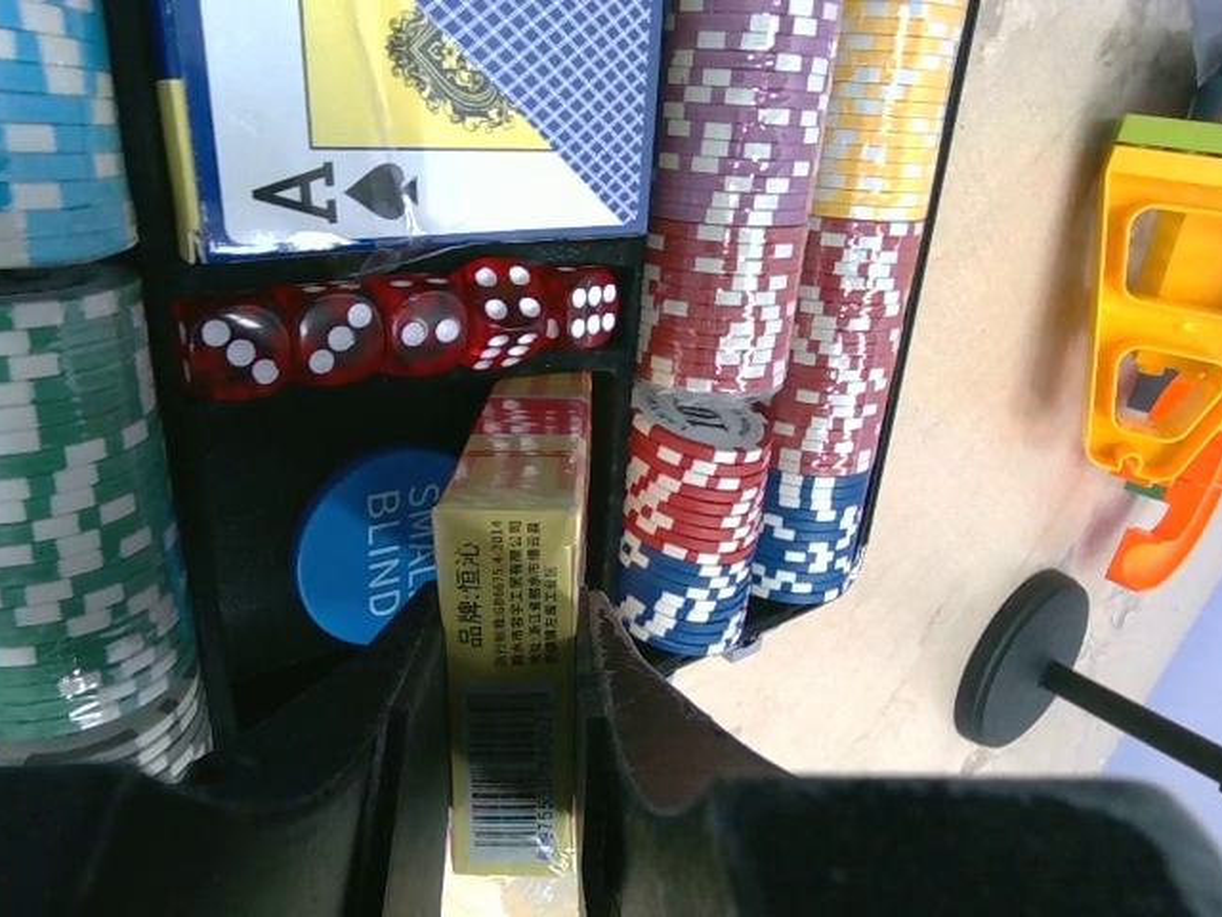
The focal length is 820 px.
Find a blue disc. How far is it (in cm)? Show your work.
Position in the image: (363, 558)
Edges: (349, 643), (386, 452)
Span in the image = sqrt((386 - 349)^2 + (643 - 452)^2) = 195 px
True span: about 4.6 cm
Depth = focal length * true span / span in the image = 820 * 4.6 / 195 = 19.3 cm
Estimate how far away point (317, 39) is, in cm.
12.4
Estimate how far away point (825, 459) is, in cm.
22.1
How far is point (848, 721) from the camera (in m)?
0.385
